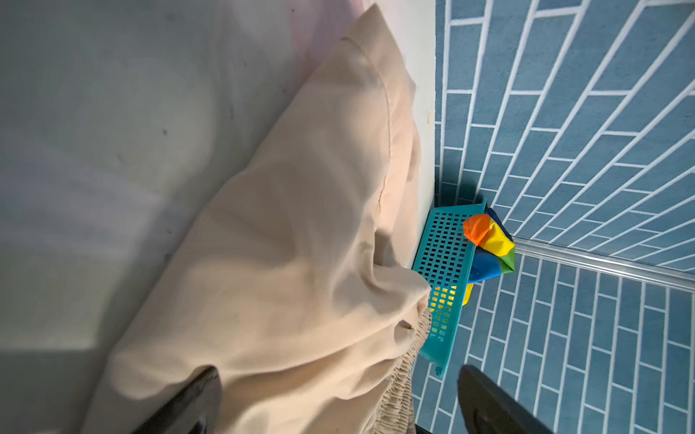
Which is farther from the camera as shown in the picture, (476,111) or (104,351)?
(476,111)

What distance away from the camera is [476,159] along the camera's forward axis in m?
0.473

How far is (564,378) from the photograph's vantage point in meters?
0.604

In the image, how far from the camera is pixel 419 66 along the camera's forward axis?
0.820 feet

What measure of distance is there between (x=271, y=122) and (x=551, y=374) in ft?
2.796

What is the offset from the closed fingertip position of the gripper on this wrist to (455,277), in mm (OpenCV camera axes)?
(230, 27, 382)

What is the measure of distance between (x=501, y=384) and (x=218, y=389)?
79.1 cm

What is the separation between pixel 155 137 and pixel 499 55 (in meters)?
0.386

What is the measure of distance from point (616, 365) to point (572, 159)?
0.531 metres

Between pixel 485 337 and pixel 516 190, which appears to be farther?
pixel 485 337

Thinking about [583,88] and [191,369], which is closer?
[191,369]

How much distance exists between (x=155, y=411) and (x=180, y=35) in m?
0.098

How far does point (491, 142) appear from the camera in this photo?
1.385 feet

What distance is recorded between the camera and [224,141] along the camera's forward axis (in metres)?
0.082

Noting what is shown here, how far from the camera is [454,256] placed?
1.625 feet

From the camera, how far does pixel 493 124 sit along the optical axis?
391mm

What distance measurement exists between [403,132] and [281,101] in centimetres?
7.0

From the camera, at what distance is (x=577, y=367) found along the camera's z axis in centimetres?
60.3

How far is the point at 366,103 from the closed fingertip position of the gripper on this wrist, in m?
0.105

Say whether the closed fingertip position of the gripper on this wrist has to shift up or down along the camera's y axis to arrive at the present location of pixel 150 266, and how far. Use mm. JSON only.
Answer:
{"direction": "up", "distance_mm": 43}

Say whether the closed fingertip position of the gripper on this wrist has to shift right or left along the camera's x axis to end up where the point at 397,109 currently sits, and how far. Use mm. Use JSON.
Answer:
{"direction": "right", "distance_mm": 31}

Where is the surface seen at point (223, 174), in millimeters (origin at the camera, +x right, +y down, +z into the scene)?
(-40, -20, 85)

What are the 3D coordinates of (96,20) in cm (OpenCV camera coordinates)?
(-5.1, -4.3, 5.2)

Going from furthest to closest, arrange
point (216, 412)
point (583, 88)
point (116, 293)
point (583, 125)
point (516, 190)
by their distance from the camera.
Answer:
1. point (516, 190)
2. point (583, 125)
3. point (583, 88)
4. point (216, 412)
5. point (116, 293)

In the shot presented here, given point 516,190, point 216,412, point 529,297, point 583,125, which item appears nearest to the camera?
point 216,412

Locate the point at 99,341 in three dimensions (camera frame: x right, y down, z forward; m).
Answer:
(-0.062, 0.026, 0.063)

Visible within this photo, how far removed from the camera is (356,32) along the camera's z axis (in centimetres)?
10.1
